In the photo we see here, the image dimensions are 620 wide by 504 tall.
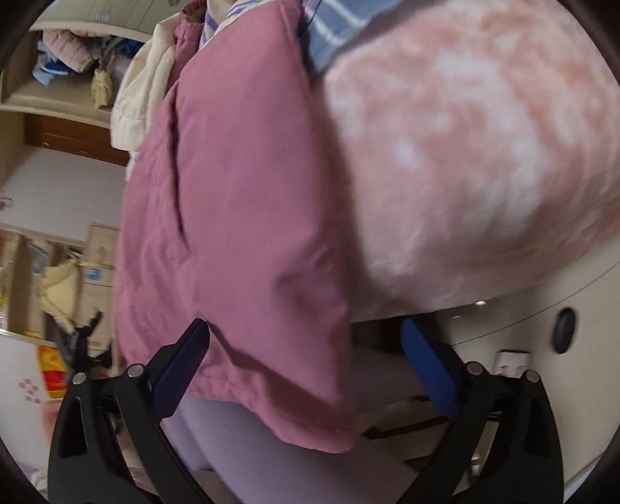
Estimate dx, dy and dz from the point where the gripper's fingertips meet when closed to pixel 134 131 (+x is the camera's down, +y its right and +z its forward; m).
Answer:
(-0.204, -0.239, 0.104)

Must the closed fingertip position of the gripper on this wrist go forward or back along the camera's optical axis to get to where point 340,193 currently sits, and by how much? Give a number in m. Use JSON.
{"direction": "back", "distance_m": 0.026}

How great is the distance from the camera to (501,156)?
6.2 centimetres

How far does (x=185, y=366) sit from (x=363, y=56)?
0.161 m

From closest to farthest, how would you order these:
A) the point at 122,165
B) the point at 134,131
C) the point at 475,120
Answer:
the point at 475,120 → the point at 134,131 → the point at 122,165

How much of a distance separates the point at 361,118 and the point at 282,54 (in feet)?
0.168

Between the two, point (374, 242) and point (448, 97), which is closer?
point (448, 97)

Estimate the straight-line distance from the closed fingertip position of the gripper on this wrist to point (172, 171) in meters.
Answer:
0.130

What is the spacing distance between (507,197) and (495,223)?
15 millimetres

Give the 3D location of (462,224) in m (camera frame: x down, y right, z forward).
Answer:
(-0.012, 0.066, 0.086)

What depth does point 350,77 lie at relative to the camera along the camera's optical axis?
88mm

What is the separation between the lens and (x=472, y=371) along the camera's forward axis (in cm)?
6.1

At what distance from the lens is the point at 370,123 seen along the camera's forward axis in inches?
3.46

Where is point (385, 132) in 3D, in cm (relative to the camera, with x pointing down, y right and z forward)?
(-4.9, 3.2, 8.6)

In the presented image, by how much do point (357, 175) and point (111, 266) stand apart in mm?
1584

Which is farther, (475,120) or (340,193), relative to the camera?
(340,193)

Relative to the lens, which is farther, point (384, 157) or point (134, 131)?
point (134, 131)

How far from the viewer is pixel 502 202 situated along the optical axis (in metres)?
0.071

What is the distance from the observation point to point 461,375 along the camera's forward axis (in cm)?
6.2

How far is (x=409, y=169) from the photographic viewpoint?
8.5 cm

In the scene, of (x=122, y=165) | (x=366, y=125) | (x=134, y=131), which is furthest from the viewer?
(x=122, y=165)

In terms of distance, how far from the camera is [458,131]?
0.223ft

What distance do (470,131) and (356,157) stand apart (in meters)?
0.050

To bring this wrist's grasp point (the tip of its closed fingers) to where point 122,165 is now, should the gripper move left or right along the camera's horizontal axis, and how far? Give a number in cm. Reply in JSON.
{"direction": "left", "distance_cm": 176.9}

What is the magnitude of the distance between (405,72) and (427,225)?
0.067 metres

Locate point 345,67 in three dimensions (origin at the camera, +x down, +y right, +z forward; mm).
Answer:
(-86, 18, 86)

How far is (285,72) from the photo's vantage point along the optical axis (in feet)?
0.280
